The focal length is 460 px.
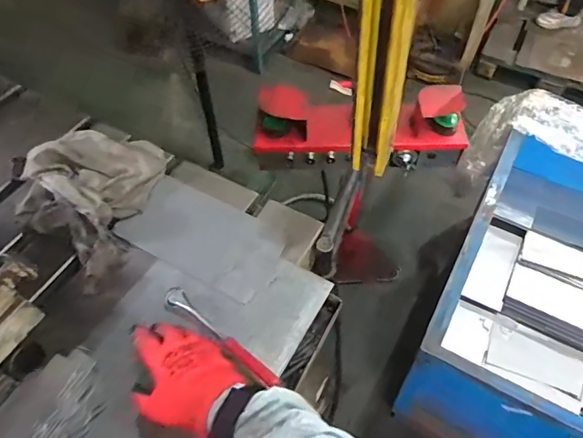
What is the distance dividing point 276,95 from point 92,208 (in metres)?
0.662

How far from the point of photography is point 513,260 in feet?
4.569

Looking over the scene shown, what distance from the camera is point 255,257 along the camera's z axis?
2.424 ft

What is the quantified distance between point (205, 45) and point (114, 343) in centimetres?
198.0

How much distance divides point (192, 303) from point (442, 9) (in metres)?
2.234

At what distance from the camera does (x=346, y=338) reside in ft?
5.660

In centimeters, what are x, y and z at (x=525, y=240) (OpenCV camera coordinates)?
(73.6, 7.0, 139.0)

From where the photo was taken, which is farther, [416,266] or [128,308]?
[416,266]

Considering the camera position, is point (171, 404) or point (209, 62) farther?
point (209, 62)

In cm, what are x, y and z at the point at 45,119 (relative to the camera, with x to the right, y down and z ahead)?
(-50.5, -21.0, 101.8)

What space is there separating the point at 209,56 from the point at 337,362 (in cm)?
158.3

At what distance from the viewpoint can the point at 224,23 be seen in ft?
7.613

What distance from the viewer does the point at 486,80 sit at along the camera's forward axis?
2.567 meters

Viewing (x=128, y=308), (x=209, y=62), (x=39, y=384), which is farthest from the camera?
(x=209, y=62)

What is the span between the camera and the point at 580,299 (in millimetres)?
1326

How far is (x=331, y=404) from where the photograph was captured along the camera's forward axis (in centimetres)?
159.0

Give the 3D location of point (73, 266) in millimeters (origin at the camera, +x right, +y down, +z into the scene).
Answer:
(-332, 70, 775)

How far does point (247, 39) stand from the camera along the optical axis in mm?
2384

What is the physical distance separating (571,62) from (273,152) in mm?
1998

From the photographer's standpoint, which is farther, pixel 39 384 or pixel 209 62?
pixel 209 62

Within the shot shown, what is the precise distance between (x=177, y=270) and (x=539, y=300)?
1.128 meters

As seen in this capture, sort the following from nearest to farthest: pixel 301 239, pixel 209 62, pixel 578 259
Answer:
pixel 301 239 < pixel 578 259 < pixel 209 62

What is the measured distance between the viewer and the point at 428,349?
3.339 feet
